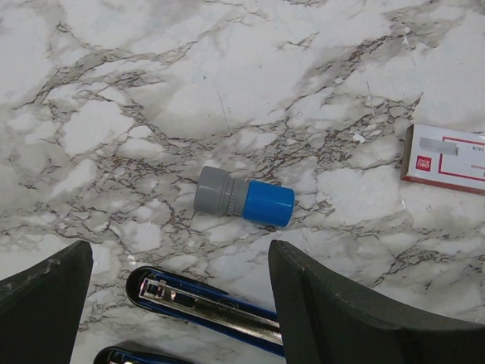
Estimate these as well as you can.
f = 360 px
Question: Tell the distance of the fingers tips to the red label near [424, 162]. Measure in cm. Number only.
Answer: 19

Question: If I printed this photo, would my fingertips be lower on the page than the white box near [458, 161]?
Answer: Yes.

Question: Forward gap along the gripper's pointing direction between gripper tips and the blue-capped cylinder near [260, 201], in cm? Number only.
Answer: 7

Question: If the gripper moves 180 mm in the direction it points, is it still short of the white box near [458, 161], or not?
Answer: No.

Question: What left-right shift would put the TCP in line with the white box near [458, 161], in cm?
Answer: 19 right

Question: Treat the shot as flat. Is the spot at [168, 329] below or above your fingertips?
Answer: Below.

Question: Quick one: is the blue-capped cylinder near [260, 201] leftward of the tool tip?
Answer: No.

